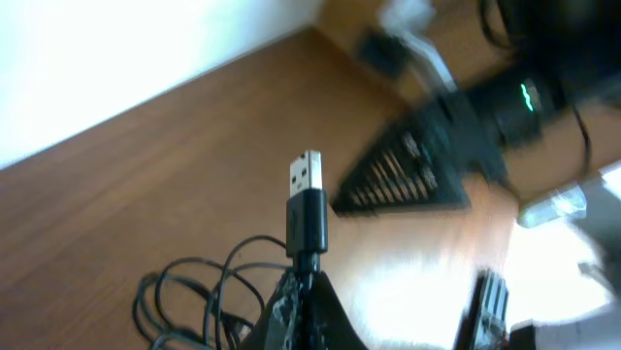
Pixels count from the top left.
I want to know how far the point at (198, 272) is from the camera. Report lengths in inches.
18.4
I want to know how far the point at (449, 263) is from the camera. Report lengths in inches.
26.1
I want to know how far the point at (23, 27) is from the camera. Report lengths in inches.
13.7
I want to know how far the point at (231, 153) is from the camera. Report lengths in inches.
23.7
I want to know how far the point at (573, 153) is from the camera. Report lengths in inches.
30.2
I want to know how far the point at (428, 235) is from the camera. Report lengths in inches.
26.8
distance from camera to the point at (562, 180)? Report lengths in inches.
32.1
